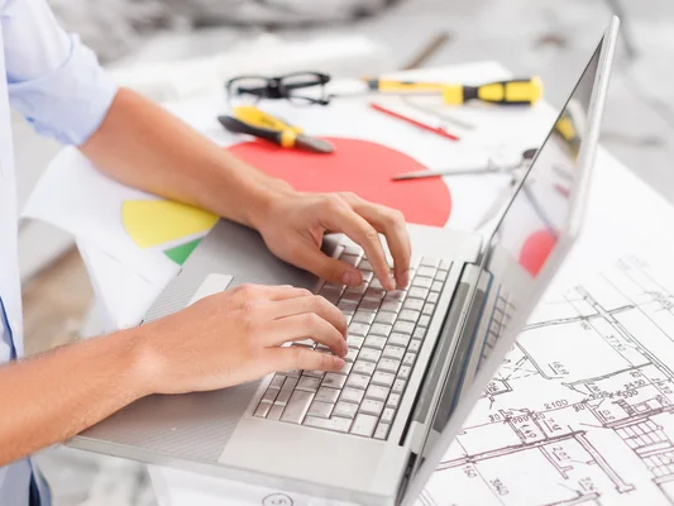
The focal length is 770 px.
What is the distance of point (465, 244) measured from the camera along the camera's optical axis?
82 centimetres

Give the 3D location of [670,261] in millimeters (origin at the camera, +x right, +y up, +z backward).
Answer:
(358, -9, -836)

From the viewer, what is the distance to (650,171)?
79.5 inches

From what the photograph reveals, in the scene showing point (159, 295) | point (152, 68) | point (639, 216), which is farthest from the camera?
point (152, 68)

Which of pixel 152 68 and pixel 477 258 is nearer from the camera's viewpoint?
pixel 477 258

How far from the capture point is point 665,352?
28.5 inches

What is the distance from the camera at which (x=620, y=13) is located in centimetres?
260

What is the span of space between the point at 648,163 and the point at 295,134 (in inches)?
52.5

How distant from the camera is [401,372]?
25.2 inches

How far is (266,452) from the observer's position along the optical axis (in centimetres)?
57

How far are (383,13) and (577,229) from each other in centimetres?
211

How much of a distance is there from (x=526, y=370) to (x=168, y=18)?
1.69m

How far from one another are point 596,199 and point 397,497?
539 millimetres

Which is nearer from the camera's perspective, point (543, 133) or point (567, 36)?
point (543, 133)

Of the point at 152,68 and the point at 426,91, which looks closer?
the point at 426,91

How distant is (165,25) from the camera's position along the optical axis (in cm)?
210

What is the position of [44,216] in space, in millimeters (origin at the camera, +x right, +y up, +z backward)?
(-338, 42, -888)

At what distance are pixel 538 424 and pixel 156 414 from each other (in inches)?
12.4

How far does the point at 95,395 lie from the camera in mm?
589

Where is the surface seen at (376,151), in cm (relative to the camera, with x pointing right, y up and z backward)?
(5, 14, -104)

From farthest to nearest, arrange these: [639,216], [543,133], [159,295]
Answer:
[543,133] → [639,216] → [159,295]

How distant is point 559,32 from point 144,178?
1.99 meters

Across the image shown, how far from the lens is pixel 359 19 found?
2.39 m
